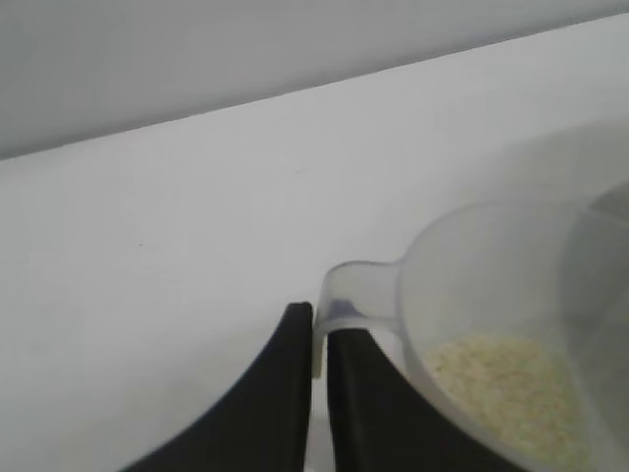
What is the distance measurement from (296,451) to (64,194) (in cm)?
25.5

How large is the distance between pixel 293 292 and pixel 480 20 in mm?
313

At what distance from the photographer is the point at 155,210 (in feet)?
0.851

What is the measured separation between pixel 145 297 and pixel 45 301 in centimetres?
4.3

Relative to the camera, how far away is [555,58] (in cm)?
37.1

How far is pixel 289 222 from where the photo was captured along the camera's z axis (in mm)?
248

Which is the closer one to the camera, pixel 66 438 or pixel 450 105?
pixel 66 438

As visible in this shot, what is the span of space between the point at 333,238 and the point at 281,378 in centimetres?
15.5

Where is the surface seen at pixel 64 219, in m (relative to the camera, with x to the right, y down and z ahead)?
(-0.132, -0.001, 0.257)

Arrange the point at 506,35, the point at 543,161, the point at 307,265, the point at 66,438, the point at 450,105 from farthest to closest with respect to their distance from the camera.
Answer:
the point at 506,35, the point at 450,105, the point at 543,161, the point at 307,265, the point at 66,438

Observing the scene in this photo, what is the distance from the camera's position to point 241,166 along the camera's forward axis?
0.288 m

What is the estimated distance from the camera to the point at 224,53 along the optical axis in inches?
13.76

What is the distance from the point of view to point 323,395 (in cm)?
11.7

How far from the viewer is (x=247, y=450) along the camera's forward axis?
6.3 centimetres

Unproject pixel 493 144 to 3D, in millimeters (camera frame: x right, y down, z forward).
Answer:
(98, -45, 290)

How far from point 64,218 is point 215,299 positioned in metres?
0.104

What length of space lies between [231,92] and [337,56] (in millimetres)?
87

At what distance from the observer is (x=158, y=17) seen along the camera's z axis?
31.3cm

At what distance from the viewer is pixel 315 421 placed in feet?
0.565

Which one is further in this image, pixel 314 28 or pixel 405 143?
pixel 314 28

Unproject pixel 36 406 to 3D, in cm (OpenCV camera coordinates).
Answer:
(-10.2, 6.5, 17.9)

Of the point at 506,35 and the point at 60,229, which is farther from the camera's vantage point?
the point at 506,35

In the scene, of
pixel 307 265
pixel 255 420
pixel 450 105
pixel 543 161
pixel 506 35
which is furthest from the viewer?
pixel 506 35
